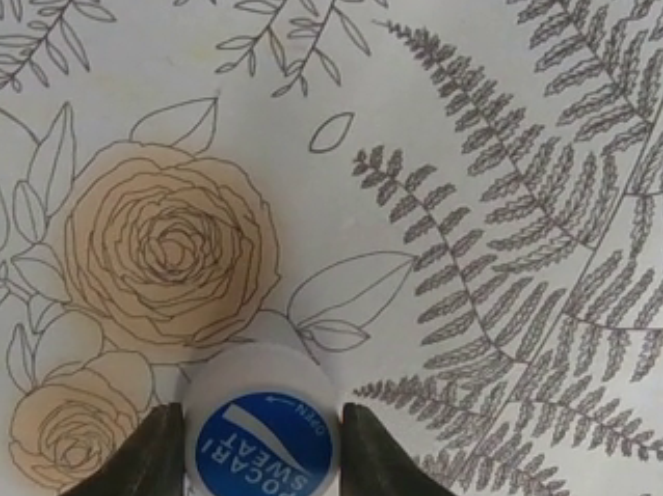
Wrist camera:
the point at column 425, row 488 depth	10.0 cm
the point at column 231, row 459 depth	13.3 cm
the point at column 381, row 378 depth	15.8 cm
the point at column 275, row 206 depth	14.6 cm
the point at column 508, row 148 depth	14.9 cm
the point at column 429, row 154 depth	14.8 cm
